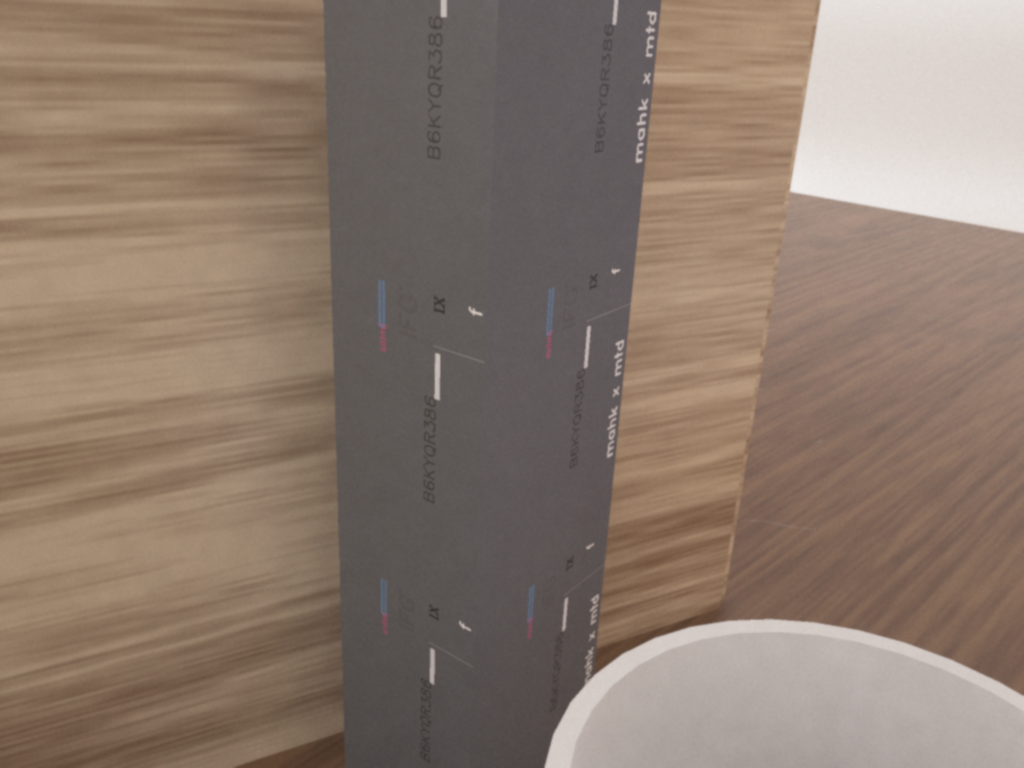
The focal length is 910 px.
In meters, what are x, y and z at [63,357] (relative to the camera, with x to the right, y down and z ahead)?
(-0.088, -0.005, 0.180)

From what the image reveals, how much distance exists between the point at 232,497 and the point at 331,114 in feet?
0.308

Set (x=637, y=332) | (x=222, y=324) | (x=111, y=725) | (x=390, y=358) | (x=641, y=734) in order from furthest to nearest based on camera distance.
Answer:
(x=637, y=332), (x=111, y=725), (x=222, y=324), (x=390, y=358), (x=641, y=734)

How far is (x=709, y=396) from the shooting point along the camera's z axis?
27.1cm

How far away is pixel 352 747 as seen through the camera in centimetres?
21.1

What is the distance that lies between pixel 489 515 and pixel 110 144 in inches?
3.89

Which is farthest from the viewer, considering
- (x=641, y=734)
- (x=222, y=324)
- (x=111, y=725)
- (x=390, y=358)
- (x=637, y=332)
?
(x=637, y=332)

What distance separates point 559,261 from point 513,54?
3.8cm

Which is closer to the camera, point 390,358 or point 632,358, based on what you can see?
point 390,358

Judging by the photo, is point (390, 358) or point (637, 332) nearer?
point (390, 358)

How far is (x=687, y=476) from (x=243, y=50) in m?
0.174

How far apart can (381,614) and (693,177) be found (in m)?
0.135

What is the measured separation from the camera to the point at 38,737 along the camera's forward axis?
0.206 metres

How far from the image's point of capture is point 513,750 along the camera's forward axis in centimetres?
20.0

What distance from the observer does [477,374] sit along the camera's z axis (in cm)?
15.4

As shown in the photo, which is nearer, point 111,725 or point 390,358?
point 390,358

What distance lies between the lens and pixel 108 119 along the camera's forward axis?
0.169 meters

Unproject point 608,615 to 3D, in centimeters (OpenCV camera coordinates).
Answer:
(3.0, 7.2, 28.4)

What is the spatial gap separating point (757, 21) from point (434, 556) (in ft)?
0.515

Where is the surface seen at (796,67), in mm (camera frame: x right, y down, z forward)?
(75, -84, 242)

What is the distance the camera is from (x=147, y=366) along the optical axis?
188mm

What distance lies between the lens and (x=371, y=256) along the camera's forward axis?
0.162 metres

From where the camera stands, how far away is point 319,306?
202 mm
